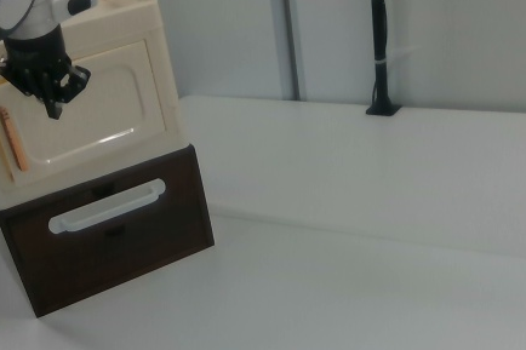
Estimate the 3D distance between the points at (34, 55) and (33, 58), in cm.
0.6
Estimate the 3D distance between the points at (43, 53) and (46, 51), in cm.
0.6
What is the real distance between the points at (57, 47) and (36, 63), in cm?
3.4
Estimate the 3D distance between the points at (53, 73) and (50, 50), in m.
0.05
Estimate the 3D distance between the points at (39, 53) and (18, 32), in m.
0.05
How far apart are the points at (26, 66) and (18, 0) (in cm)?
15.6
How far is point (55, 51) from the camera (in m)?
0.96
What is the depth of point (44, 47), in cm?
94.2
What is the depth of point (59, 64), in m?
0.98
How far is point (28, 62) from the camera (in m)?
0.95
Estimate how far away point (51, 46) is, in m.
0.95
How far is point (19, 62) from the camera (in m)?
0.96
